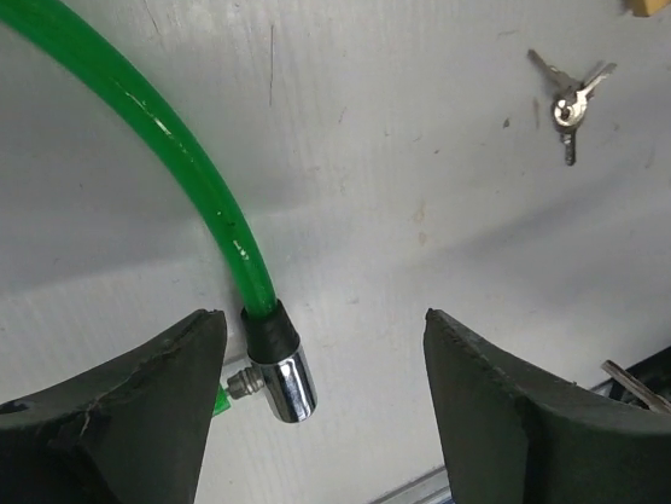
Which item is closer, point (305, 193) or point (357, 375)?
point (305, 193)

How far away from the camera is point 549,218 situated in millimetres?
247

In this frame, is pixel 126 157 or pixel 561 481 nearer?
pixel 561 481

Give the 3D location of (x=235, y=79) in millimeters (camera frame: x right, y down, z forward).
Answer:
(-31, -54, 148)

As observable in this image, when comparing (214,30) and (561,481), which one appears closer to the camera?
(561,481)

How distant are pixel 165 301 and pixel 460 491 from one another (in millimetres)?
120

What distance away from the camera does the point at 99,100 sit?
134mm

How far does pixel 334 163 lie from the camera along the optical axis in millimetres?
177

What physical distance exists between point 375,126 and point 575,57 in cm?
9.7

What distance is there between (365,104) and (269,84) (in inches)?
1.45

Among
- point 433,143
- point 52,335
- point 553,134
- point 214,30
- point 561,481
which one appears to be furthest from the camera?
point 553,134

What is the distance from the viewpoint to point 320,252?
0.19 meters

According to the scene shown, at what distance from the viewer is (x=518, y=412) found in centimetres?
7.4

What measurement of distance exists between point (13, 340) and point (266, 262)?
0.09 m

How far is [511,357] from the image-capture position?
99 mm

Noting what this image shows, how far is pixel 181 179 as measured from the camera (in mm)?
146

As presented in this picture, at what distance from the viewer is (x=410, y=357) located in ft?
0.83

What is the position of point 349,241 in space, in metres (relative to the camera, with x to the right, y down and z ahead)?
(0.006, -0.004, 0.198)

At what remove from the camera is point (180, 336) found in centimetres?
11.1

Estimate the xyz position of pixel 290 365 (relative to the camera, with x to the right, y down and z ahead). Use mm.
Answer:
(-18, 45, 188)

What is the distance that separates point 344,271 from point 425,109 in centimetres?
7.3

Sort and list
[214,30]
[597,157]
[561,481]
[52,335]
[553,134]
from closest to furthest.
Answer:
1. [561,481]
2. [214,30]
3. [52,335]
4. [553,134]
5. [597,157]

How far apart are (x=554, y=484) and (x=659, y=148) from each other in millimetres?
259
